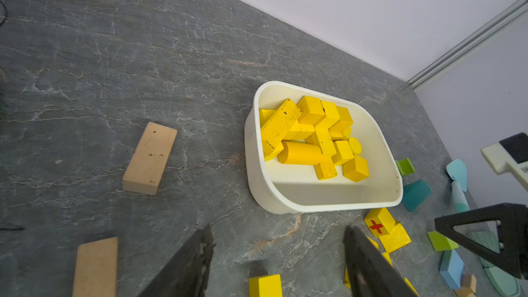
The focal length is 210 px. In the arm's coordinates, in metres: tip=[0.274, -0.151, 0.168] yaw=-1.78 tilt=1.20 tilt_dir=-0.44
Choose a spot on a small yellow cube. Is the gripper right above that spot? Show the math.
Small yellow cube: at (343, 156)
Going straight down, the gripper lands at: (190, 272)
Error right in the picture ≈ 0.197 m
Error up in the picture ≈ 0.150 m
Picture right, in the arm's axes = (cos(yaw), sin(yaw)) = (cos(-1.78), sin(-1.78)) = (-0.208, -0.978)
Picture up, in the arm's axes = (-sin(yaw), cos(yaw)) = (0.978, -0.208)
Move = error right · picture right + error up · picture up = 0.197 · (-0.208, -0.978) + 0.150 · (0.978, -0.208) = (0.106, -0.224) m
Goal = tip + move = (0.274, -0.151) + (0.106, -0.224) = (0.380, -0.375) m
Distance to move = √(0.106² + (-0.224)²) = 0.248 m
Lined up (within 0.02 m)? 0.248 ≥ 0.02, so no
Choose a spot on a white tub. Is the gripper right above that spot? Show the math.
White tub: at (275, 191)
Going straight down, the gripper lands at: (190, 272)
Error right in the picture ≈ 0.052 m
Error up in the picture ≈ 0.059 m
Picture right, in the arm's axes = (cos(yaw), sin(yaw)) = (cos(-1.78), sin(-1.78)) = (-0.208, -0.978)
Picture up, in the arm's axes = (-sin(yaw), cos(yaw)) = (0.978, -0.208)
Move = error right · picture right + error up · picture up = 0.052 · (-0.208, -0.978) + 0.059 · (0.978, -0.208) = (0.047, -0.063) m
Goal = tip + move = (0.274, -0.151) + (0.047, -0.063) = (0.321, -0.214) m
Distance to move = √(0.047² + (-0.063)²) = 0.079 m
Lined up (within 0.02 m)? 0.079 ≥ 0.02, so no
